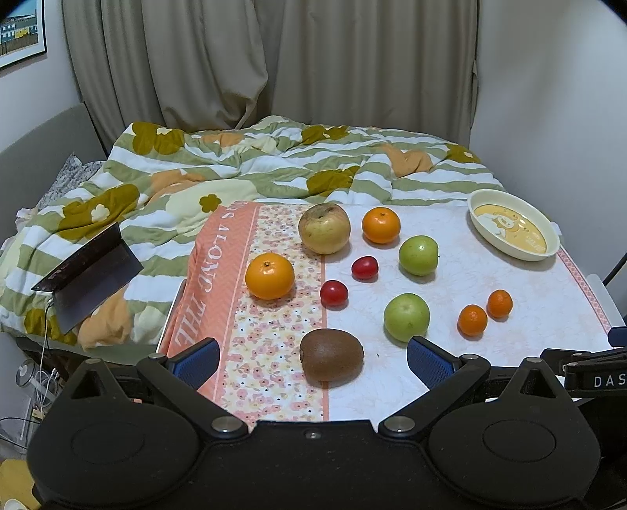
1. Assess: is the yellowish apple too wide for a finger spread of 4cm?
yes
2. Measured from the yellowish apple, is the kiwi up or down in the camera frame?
down
